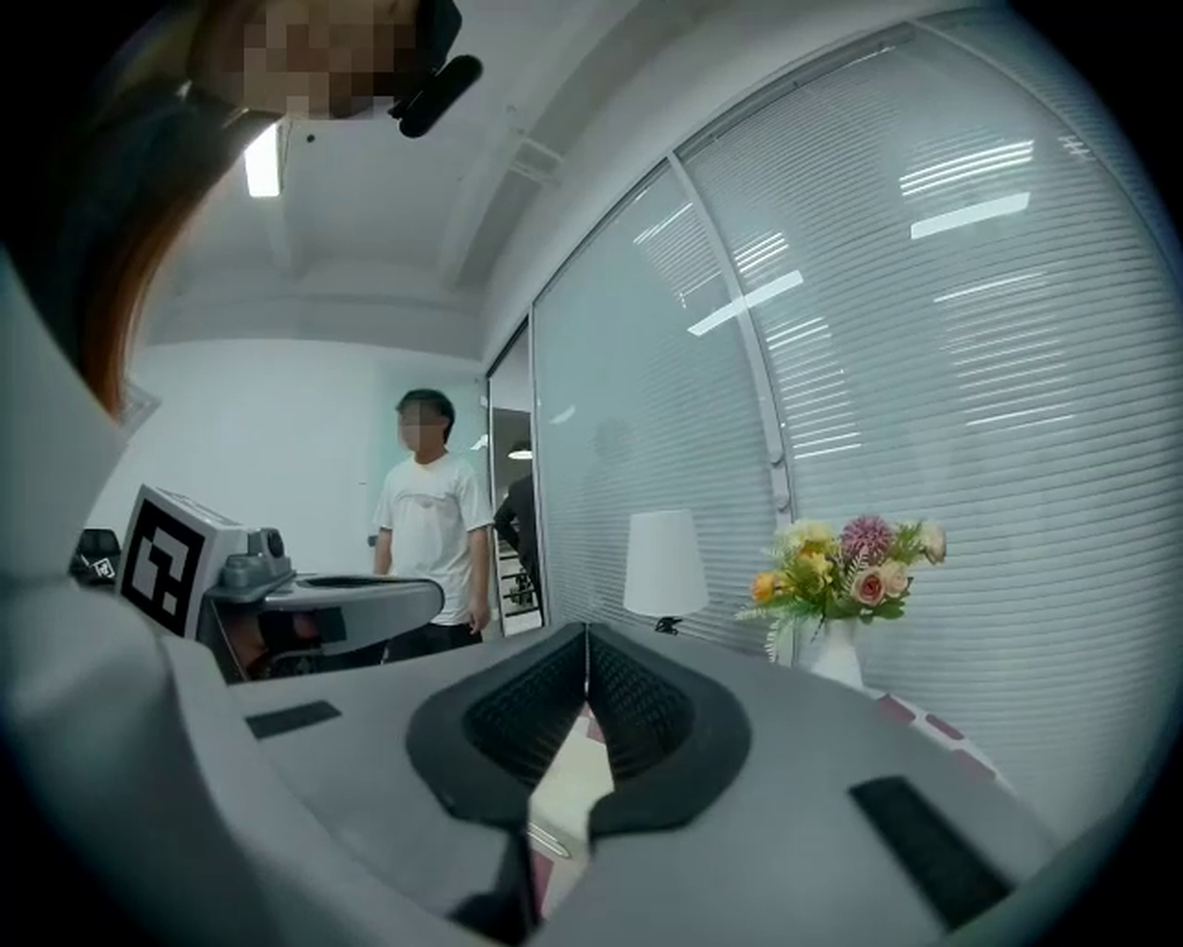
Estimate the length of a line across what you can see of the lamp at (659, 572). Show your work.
Physical span: about 13.1 cm
Edges: (627, 572), (703, 572)
Apparent span = 703 - 627 = 76 px
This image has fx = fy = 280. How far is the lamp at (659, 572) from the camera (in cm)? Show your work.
Distance = focal length * physical span / apparent span = 280 * 13.1 / 76 = 48.3 cm
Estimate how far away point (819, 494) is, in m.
0.467
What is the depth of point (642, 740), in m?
0.067
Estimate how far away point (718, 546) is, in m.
0.653
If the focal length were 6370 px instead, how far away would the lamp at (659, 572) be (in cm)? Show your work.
Distance = focal length * physical span / apparent span = 6370 * 13.1 / 76 = 1098.0 cm
